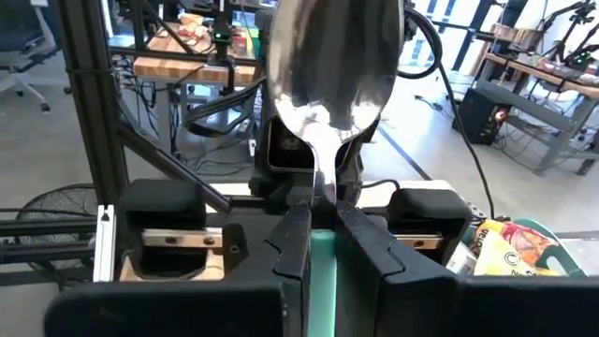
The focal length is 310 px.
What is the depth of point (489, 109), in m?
3.287
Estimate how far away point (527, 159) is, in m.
3.177
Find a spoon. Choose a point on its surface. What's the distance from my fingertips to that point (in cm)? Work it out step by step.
Where the fingertips would meet: pixel (330, 220), depth ~ 10.9 cm
Spoon: pixel (327, 80), depth ~ 9.9 cm
Forward = object depth - fingertip depth = 9.9 - 10.9 = -1.0 cm
Right of the fingertips ~ -0.2 cm
Down from the fingertips ~ -4.7 cm
Straight-line distance = sqrt(forward**2 + right**2 + down**2) = sqrt((-1.0)**2 + (-0.2)**2 + (-4.7)**2) = 4.8 cm
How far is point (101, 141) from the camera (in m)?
0.384
